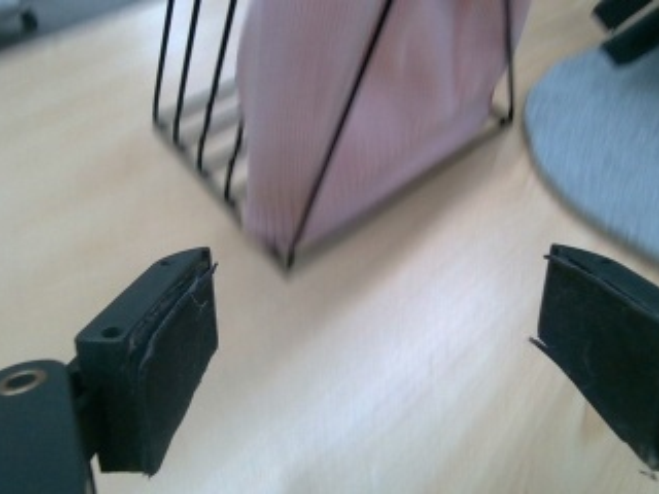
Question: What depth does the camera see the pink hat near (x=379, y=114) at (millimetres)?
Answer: 213 millimetres

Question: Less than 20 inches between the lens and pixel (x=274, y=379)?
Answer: yes

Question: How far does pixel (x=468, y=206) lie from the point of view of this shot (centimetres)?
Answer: 26.2 centimetres

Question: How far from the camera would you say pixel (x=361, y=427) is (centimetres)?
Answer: 19.1 centimetres

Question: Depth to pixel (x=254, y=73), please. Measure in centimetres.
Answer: 17.4 centimetres

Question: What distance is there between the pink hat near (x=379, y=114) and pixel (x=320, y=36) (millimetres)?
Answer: 65 millimetres

